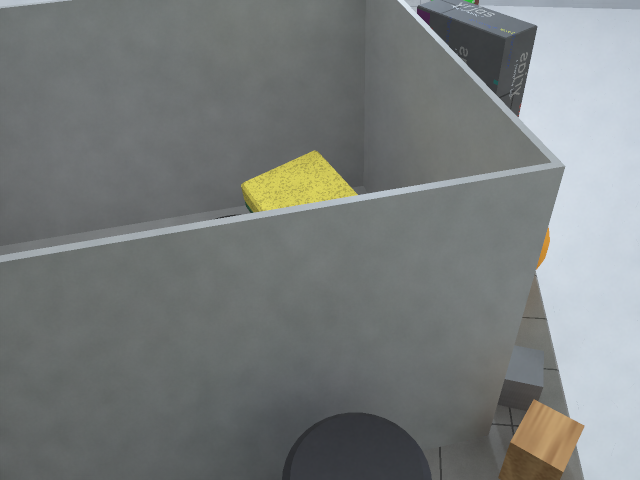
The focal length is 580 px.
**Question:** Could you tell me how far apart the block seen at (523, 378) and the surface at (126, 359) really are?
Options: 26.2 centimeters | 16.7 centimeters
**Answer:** 26.2 centimeters

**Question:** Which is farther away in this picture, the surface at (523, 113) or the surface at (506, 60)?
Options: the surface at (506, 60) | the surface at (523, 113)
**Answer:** the surface at (523, 113)

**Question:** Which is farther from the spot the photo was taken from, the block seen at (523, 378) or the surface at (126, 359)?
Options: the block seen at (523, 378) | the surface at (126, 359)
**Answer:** the block seen at (523, 378)

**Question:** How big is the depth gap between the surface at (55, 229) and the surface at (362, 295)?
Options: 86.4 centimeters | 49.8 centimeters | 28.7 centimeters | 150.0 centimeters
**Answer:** 28.7 centimeters

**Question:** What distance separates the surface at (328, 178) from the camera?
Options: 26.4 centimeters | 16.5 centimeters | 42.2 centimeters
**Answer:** 42.2 centimeters

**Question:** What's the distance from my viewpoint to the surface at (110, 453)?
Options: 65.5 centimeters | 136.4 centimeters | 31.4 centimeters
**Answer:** 31.4 centimeters

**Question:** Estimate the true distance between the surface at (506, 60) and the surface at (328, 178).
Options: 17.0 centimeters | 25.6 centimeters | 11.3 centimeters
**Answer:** 17.0 centimeters

